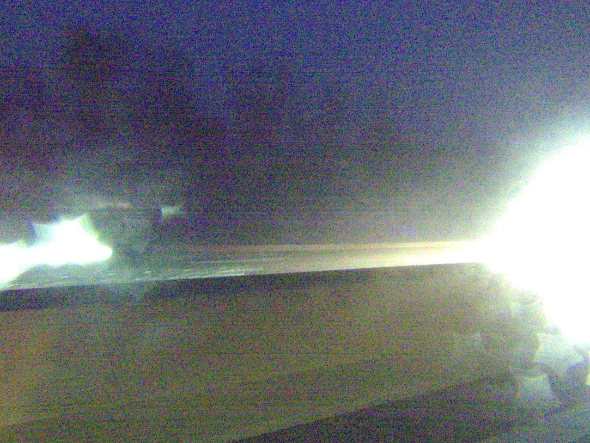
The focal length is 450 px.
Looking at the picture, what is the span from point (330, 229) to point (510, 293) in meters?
54.4

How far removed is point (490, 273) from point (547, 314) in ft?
3.68

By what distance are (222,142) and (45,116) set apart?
39.4 m

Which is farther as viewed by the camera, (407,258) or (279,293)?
(407,258)

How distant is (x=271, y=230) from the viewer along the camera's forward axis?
42.7ft

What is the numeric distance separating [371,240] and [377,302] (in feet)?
80.8

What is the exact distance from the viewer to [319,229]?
5866 cm

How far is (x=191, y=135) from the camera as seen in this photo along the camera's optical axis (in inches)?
1878

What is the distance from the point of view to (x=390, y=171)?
69.1m

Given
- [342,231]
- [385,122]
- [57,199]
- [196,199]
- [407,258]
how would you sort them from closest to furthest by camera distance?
[407,258] → [57,199] → [196,199] → [342,231] → [385,122]

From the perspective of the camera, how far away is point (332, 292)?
3.80 metres

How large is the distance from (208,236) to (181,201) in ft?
128

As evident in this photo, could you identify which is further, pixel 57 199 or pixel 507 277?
pixel 57 199

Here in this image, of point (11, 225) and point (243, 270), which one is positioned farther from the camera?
point (11, 225)

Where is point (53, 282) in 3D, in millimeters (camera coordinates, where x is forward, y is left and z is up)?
(4360, 2338, -567)

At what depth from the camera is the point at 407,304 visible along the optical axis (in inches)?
166

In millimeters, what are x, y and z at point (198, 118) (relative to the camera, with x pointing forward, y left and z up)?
(49282, 10508, 10832)

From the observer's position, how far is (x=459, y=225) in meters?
40.5

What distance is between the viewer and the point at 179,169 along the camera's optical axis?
1927 inches

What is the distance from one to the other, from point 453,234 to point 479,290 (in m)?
37.7

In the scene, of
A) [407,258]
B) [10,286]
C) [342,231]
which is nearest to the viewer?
[10,286]

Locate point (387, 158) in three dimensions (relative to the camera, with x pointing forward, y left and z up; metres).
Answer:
(68.61, -13.86, 9.14)

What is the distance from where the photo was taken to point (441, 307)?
4.45 meters
